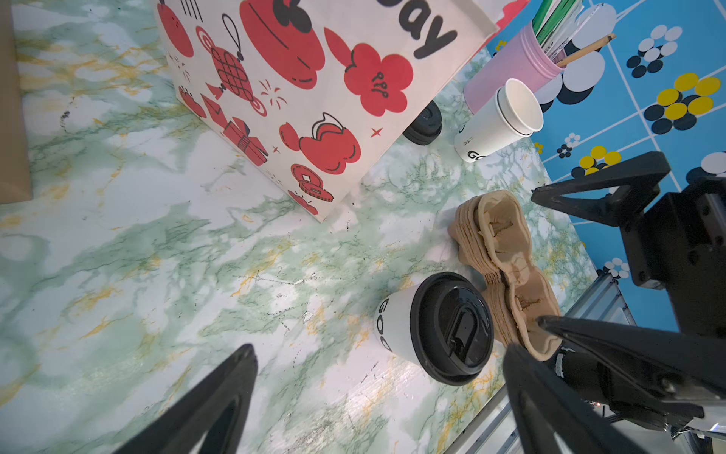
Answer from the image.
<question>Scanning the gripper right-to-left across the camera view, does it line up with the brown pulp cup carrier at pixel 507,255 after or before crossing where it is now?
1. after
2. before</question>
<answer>2</answer>
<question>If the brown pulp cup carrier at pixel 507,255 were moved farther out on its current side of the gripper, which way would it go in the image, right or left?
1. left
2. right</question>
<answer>2</answer>
